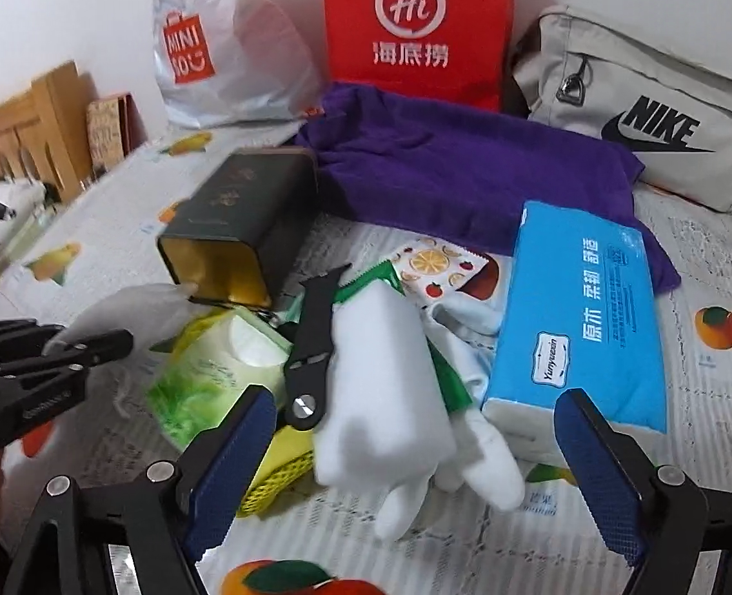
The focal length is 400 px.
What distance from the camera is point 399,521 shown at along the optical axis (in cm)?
15.1

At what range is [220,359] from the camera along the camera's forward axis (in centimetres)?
18.4

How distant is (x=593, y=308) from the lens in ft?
0.566

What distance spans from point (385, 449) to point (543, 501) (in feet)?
0.312

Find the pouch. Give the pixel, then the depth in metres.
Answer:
(128, 306), 0.235 metres

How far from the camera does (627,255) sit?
0.198 m

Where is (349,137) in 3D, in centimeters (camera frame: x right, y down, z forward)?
(-2.1, -18.1, 42.7)

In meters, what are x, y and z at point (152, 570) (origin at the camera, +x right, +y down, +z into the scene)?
(-0.037, 0.044, 0.047)

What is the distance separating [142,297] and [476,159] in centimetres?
34.1

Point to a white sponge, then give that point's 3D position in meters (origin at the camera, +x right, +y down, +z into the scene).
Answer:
[384, 393], at (0.006, 0.036, 0.147)

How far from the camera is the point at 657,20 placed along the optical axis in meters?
0.342

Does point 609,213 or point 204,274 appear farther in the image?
point 609,213

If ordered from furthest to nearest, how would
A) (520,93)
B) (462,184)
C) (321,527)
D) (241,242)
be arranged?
(520,93)
(462,184)
(241,242)
(321,527)

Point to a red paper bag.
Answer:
[415,13]

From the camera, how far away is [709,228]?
30.6 centimetres

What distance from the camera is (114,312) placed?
0.226 metres

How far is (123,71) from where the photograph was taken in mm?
662

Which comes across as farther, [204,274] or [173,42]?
[173,42]

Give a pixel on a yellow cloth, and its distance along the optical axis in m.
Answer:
(278, 459), 0.163 m

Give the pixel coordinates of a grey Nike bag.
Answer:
(645,116)

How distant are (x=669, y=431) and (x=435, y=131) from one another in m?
0.388

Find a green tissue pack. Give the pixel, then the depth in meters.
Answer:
(213,360), 0.185 meters

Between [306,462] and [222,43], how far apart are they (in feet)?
1.499
